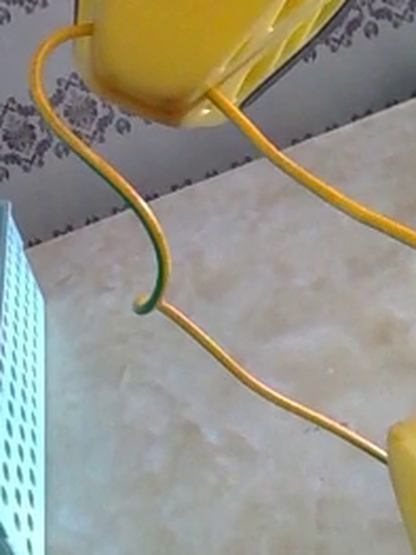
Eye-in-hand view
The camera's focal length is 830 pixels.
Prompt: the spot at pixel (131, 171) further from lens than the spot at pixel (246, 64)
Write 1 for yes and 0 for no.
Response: 1

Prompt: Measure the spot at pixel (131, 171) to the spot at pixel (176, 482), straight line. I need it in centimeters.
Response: 39.9 cm

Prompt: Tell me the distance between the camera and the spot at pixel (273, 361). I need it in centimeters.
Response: 47.1 cm

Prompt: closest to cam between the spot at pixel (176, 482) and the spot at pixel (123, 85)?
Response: the spot at pixel (123, 85)

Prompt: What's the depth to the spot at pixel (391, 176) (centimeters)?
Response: 59.6 cm

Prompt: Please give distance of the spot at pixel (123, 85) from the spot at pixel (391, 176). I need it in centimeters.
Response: 49.7 cm

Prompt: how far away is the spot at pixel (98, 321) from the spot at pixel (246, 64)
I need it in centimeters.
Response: 44.3 cm

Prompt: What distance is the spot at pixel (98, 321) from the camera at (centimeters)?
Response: 56.2 cm

